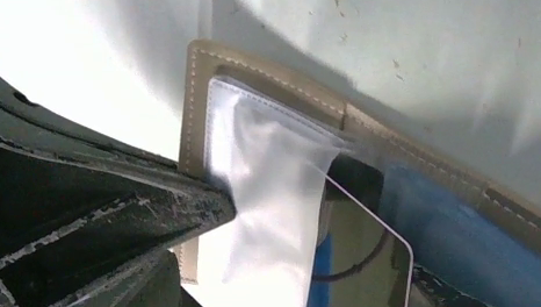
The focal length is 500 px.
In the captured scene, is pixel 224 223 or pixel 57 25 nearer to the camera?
pixel 224 223

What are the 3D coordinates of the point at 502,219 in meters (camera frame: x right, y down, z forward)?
(0.055, 0.016, 0.117)

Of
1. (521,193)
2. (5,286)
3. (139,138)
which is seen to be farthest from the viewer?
(139,138)

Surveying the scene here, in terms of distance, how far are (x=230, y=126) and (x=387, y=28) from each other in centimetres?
6.8

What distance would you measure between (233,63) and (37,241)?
8.7 centimetres

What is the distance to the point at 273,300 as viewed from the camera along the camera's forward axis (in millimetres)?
211

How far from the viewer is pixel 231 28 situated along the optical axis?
0.17m

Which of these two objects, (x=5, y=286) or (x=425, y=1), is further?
(x=5, y=286)

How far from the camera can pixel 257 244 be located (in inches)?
7.43

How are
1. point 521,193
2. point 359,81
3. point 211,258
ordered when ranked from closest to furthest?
1. point 521,193
2. point 359,81
3. point 211,258

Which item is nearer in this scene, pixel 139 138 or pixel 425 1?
pixel 425 1

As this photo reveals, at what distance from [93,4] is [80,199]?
0.10 metres

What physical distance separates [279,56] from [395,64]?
42 mm

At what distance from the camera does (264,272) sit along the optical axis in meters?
0.20

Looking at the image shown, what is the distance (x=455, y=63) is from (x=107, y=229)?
0.12m

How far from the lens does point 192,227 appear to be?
180mm

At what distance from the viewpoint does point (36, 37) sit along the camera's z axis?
0.991 feet

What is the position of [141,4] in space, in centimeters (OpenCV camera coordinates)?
(-5.1, -5.8, 20.3)

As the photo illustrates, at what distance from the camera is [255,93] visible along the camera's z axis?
0.541 feet

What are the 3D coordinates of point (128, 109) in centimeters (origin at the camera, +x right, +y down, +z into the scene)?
(-6.9, -2.1, 24.7)

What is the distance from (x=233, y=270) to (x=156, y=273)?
0.10 m

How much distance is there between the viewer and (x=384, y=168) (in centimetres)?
13.8

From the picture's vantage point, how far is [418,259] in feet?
0.45
